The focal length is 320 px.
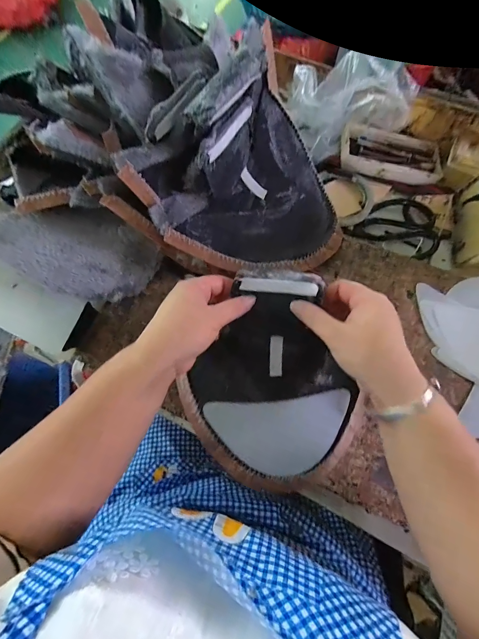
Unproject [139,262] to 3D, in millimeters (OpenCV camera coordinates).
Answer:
(-122, -69, 389)

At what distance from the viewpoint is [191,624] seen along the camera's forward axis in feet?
0.55

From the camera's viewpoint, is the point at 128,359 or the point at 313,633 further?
the point at 128,359

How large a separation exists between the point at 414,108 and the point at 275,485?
560 mm

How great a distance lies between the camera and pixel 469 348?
0.37m

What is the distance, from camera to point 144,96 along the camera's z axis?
33.3cm

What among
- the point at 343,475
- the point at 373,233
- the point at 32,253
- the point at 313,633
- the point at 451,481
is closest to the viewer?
the point at 313,633

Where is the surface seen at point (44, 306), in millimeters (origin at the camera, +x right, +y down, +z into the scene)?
(-238, -16, 388)

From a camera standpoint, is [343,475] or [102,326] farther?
[102,326]

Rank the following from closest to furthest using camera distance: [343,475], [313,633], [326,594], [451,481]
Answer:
[313,633], [326,594], [451,481], [343,475]

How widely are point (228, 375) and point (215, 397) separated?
0.03 metres

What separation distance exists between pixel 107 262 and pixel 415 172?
45.1 cm

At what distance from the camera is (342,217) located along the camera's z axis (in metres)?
0.46

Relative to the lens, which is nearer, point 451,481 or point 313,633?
point 313,633

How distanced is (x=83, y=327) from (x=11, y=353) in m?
0.40

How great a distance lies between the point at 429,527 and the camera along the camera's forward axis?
0.25 meters

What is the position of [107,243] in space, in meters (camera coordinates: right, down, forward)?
(-0.158, -0.090, 0.379)

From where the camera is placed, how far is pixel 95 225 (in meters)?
0.37

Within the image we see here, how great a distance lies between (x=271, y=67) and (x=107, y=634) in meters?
0.52

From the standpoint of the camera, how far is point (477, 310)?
1.255 feet

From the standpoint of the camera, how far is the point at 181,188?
0.36 metres

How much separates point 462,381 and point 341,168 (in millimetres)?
330

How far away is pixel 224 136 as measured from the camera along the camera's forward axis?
0.33 meters
